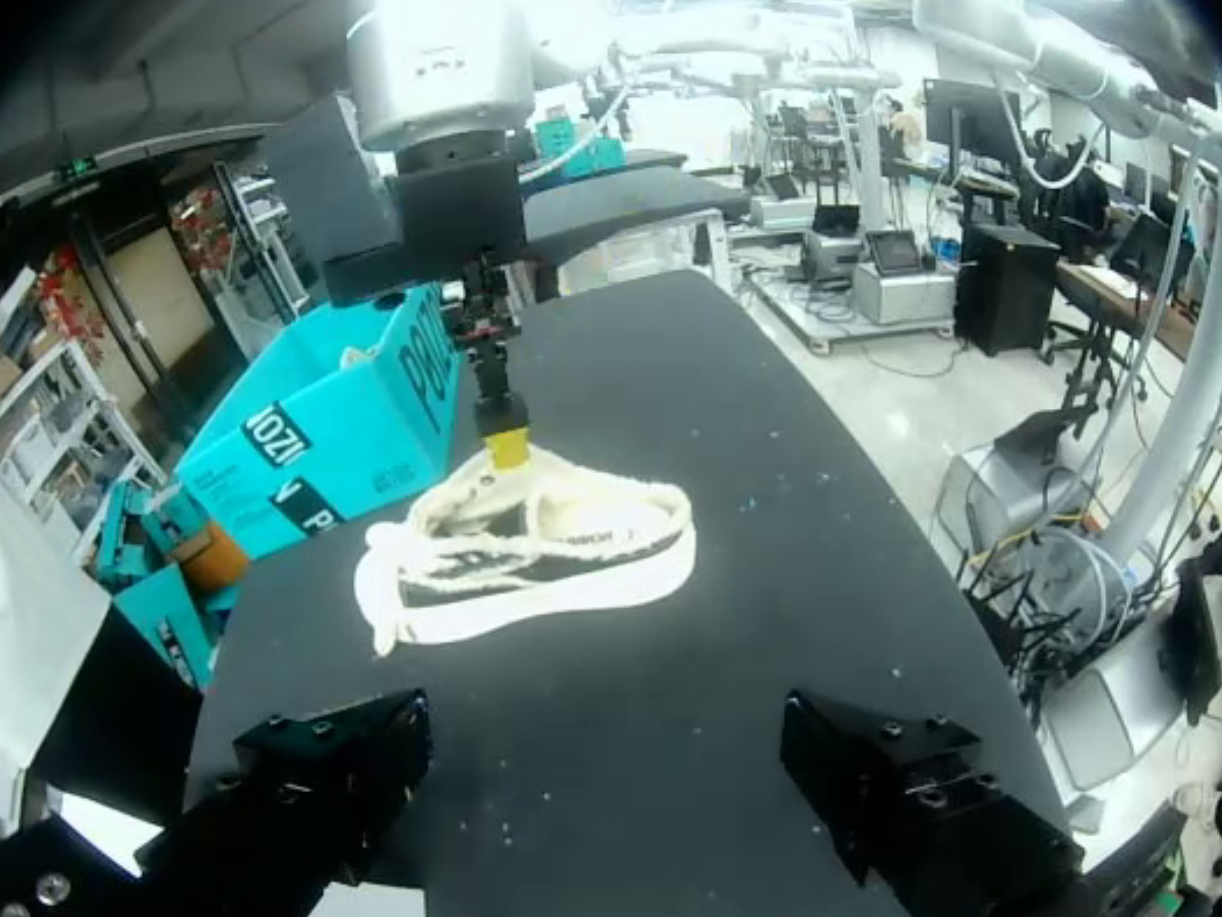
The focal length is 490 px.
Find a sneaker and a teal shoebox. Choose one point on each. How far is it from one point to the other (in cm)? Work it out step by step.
Sneaker: at (492, 548), depth ≈ 28.8 cm
Teal shoebox: at (313, 443), depth ≈ 40.5 cm
Offset in the image plane ≈ 23.6 cm
Depth offset = 40.5 − 28.8 = 11.7 cm
Distance = √(offset in the image plane² + depth offset²) = √(23.6² + 11.7²) = 26.3 cm
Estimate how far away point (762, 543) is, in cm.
34.5
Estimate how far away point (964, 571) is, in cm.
91.0
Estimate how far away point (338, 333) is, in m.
0.680
